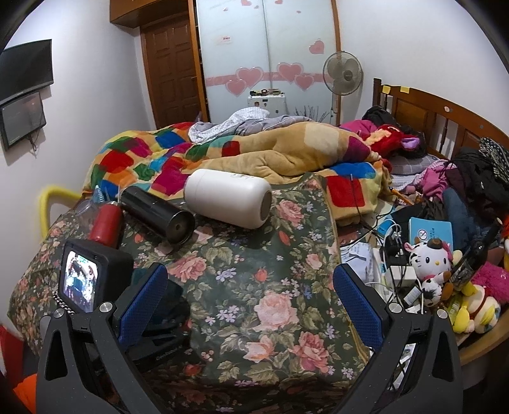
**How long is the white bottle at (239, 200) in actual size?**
14.1 cm

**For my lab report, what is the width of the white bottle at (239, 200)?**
7.5 cm

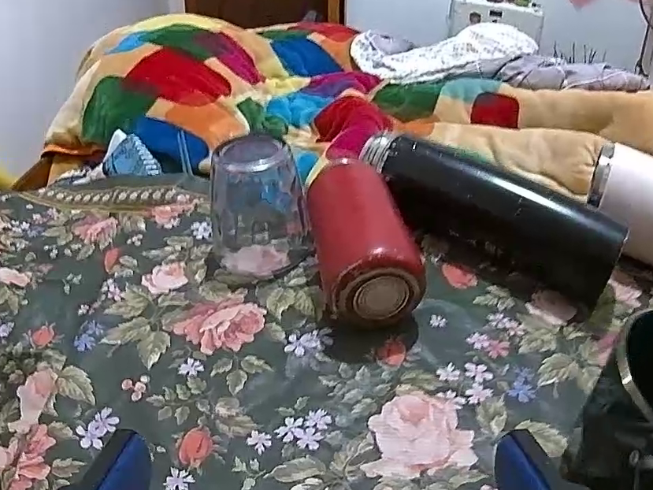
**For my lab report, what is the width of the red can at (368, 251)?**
5.5 cm

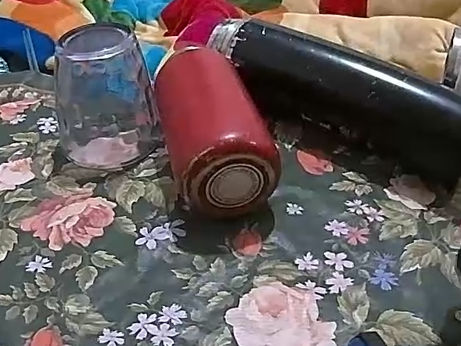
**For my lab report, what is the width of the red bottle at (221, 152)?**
5.4 cm

